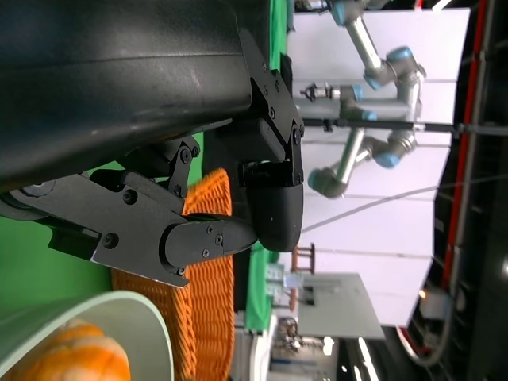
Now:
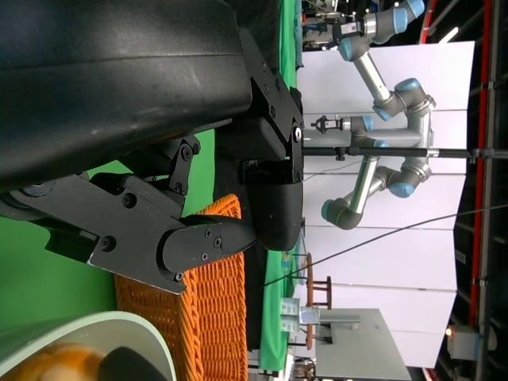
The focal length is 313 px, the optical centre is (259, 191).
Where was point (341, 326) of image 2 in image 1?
[323, 290]
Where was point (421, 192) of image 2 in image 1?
[406, 162]
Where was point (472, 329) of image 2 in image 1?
[444, 291]
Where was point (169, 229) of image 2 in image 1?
[171, 224]
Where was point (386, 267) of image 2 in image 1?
[368, 235]
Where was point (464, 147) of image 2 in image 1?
[450, 120]
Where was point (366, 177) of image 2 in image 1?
[353, 148]
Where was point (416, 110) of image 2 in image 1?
[406, 80]
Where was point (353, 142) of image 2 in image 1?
[342, 112]
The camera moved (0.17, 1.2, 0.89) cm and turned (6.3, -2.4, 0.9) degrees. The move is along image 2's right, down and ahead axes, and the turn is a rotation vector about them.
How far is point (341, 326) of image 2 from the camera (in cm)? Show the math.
In image 1: (323, 290)
Lens distortion: small
With the camera's turn undone = (323, 290) rotated by (-6.3, 2.4, -0.9) degrees = (342, 329)
Shift in y = 329 - 326 = 3 px, too small to triangulate
Depth ≈ 150.2 cm
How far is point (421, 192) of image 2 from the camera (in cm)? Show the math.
In image 1: (406, 162)
Lens distortion: small
With the camera's turn undone = (406, 162) rotated by (-6.3, 2.4, -0.9) degrees = (421, 194)
Shift in y = 194 - 192 = 2 px, too small to triangulate
Depth ≈ 196.9 cm
